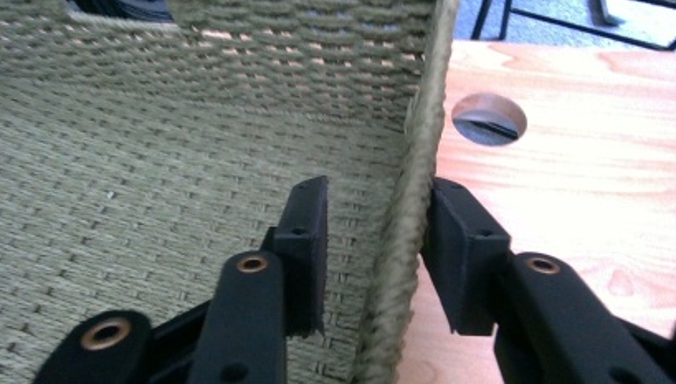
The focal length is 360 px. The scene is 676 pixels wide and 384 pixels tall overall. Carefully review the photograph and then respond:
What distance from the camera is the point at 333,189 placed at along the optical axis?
21.8 centimetres

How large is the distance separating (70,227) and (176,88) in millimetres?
116

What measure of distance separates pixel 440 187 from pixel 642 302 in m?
0.152

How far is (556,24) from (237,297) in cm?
146.5

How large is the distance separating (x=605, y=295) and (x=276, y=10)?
0.729 ft

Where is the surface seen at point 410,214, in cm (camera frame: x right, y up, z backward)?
(1.8, -0.5, -8.7)

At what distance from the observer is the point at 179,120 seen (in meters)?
0.260

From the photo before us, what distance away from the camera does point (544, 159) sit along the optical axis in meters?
0.218

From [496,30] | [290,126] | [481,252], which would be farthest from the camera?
[496,30]

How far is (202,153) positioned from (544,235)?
0.214m

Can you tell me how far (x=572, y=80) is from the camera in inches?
9.95

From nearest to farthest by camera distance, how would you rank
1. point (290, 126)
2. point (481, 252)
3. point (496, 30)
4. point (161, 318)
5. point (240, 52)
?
point (481, 252)
point (161, 318)
point (240, 52)
point (290, 126)
point (496, 30)

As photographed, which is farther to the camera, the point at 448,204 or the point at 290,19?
the point at 290,19

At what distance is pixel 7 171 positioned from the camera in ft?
0.806

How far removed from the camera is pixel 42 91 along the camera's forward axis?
285mm

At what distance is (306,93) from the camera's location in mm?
238

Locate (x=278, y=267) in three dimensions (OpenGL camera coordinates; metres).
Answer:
(-0.012, -0.015, -0.071)

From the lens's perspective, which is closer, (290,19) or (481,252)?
(481,252)

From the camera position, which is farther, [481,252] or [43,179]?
[43,179]

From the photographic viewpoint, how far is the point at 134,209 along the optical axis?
0.222 m

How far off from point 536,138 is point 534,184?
1.43 inches

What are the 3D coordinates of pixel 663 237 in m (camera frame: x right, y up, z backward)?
(0.172, -0.024, -0.187)

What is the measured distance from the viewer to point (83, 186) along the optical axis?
0.771 ft
